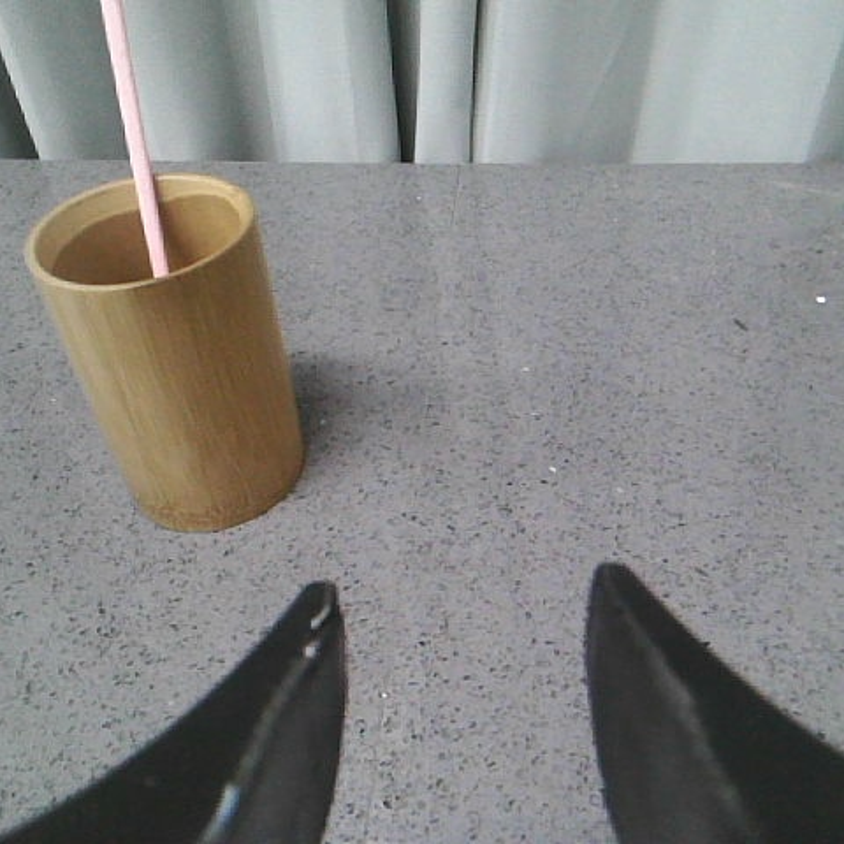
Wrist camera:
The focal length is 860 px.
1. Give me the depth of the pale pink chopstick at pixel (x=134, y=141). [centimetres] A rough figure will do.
33cm
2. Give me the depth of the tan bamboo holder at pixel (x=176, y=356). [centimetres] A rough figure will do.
31cm
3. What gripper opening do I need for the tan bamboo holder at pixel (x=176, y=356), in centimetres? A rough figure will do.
8cm
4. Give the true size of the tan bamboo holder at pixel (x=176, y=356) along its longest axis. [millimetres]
146mm
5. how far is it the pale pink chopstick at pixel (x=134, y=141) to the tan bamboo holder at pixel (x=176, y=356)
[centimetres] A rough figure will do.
9cm
